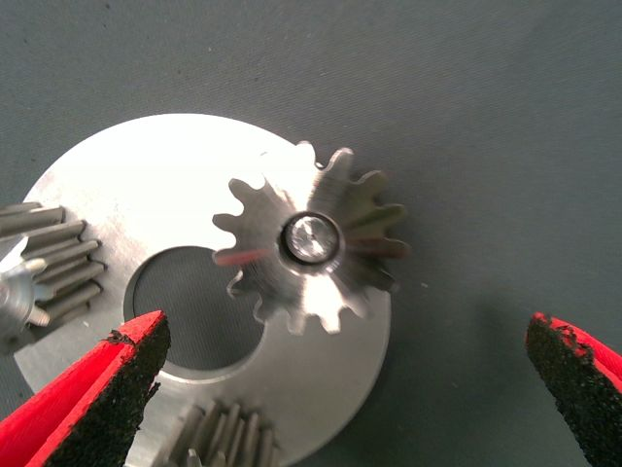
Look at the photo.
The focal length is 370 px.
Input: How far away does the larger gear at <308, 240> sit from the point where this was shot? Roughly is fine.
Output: 9 centimeters
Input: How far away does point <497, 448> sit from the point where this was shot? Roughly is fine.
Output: 15 centimeters
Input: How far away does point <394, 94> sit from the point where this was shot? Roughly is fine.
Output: 13 centimeters
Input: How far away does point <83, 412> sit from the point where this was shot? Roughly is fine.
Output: 6 centimeters
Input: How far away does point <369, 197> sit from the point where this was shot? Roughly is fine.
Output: 9 centimeters
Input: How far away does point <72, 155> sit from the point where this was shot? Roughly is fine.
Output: 12 centimeters
